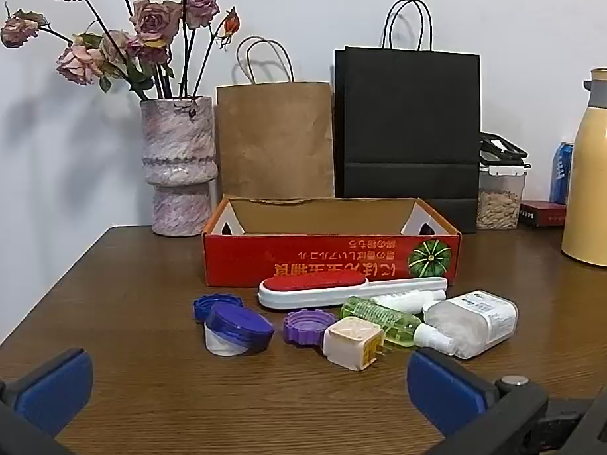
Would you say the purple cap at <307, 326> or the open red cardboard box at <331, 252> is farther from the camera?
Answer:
the open red cardboard box
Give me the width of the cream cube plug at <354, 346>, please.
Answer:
0.055 m
